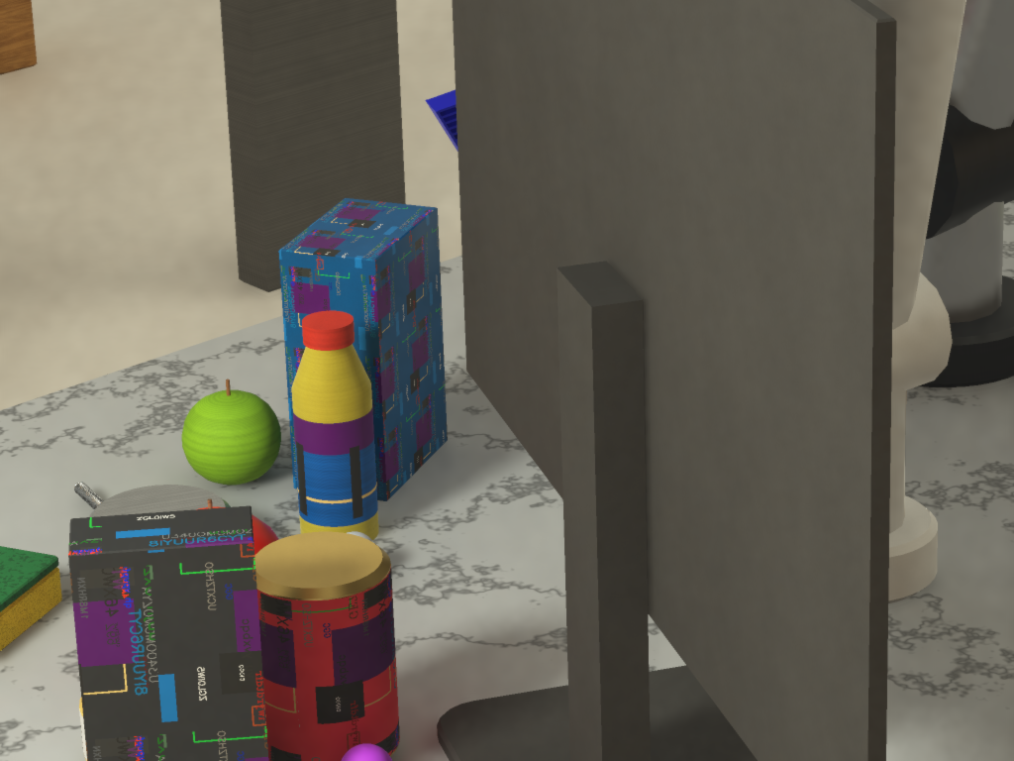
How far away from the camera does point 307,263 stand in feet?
6.461

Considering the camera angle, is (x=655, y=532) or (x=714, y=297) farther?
(x=655, y=532)

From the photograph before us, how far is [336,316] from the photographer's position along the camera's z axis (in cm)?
192.6

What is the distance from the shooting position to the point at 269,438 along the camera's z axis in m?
2.022

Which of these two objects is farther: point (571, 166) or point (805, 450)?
point (571, 166)

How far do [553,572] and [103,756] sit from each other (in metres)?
0.377

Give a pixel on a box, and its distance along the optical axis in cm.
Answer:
(390, 321), 198.4 cm

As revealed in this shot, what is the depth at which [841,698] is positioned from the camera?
4.443 feet

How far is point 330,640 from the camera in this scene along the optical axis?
5.463 ft

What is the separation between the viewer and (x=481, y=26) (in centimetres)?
176.3

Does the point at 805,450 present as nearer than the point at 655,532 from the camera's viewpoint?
Yes

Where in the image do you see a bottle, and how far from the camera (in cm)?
(334, 430), 192.3 cm

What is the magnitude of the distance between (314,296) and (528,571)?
8.38 inches

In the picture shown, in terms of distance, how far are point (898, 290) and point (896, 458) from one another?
0.106 m

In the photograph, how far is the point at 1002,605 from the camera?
1858mm

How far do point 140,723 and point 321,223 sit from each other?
18.90 inches

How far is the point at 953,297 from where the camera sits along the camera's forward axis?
2151 millimetres

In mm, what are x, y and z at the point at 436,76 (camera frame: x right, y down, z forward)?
(-103, -440, 4794)

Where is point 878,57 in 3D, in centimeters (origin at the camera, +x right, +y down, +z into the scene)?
(13.7, -11.9, 122.0)
